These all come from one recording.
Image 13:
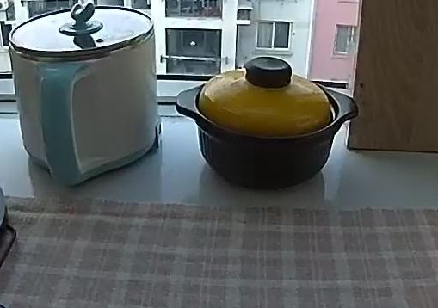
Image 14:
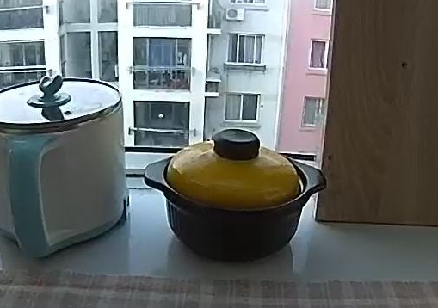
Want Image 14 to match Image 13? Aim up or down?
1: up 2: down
2
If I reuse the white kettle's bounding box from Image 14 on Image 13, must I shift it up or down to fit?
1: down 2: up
2
